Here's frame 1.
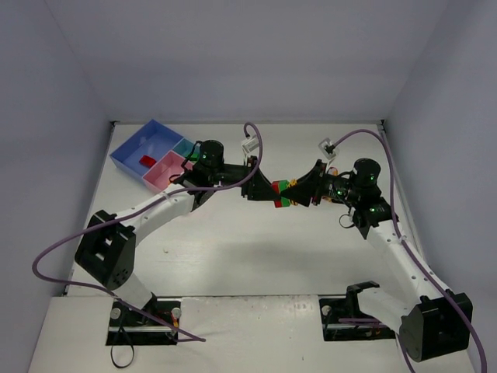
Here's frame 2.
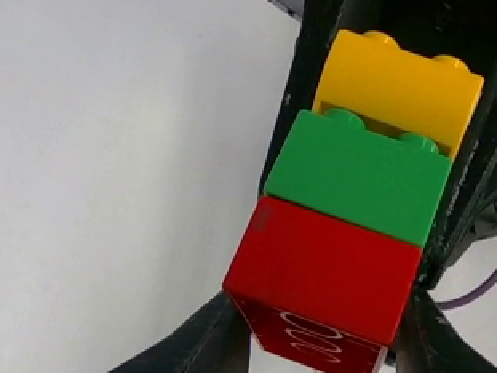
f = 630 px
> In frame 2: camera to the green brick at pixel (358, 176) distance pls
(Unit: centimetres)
About 11.5 centimeters
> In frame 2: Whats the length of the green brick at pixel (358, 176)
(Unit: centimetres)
About 3.1 centimeters
